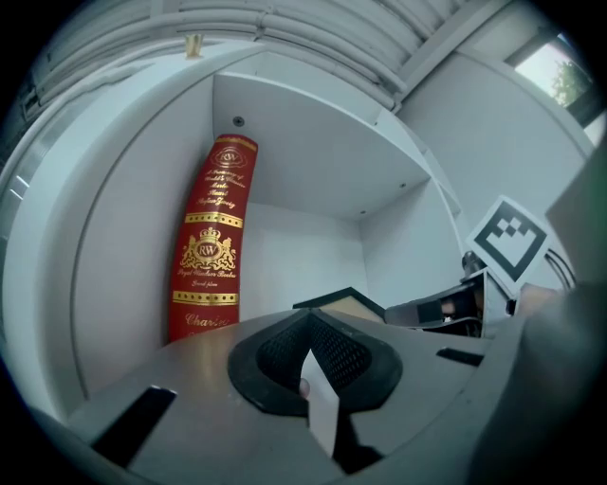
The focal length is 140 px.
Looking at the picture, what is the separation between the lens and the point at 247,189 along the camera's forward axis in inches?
4.92

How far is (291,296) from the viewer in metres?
0.284

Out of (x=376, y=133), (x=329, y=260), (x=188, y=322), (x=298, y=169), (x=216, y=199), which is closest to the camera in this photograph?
(x=188, y=322)

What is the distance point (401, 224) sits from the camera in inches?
11.48

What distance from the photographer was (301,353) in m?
0.089

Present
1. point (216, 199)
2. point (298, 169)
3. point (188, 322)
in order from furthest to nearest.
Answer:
point (298, 169)
point (216, 199)
point (188, 322)

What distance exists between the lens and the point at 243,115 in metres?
0.129

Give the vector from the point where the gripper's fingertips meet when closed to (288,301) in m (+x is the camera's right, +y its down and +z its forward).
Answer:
(-0.042, 0.068, 0.168)

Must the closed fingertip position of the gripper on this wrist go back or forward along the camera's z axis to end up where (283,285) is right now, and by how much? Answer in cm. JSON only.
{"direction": "forward", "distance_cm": 17.4}

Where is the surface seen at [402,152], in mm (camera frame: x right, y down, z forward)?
(156, -145, 183)

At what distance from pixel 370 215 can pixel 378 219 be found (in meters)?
0.033

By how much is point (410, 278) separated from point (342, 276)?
155 mm

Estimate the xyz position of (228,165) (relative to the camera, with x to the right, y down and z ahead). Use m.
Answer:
(-0.073, -0.073, 0.116)

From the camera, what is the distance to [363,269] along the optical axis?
0.380 m

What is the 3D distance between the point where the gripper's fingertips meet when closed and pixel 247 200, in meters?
0.113

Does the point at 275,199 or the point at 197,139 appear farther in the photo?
the point at 275,199

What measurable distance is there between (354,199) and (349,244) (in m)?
0.129

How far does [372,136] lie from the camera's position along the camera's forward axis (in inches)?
6.41

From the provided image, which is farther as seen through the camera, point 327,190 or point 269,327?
point 327,190

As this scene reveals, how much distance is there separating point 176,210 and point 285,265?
225mm

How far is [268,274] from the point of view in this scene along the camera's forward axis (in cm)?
27.9

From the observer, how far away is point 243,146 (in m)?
0.129

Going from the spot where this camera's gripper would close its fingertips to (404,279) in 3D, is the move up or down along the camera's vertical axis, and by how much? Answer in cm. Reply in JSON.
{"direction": "down", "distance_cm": 3.0}

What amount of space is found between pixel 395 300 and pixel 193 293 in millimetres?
363

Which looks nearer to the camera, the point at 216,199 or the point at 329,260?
the point at 216,199

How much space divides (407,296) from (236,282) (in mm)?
327

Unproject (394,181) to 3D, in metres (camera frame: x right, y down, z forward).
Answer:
(0.177, -0.122, 0.248)
